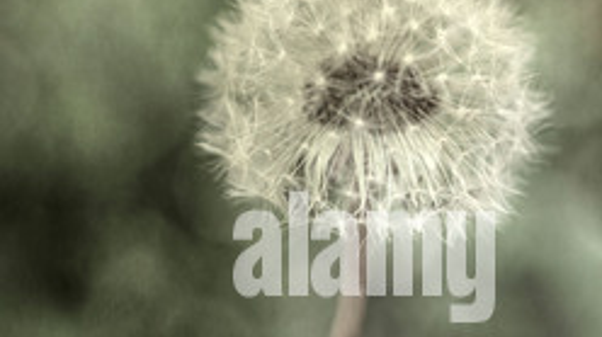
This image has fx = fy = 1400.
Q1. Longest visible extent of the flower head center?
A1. Approximately 17 millimeters

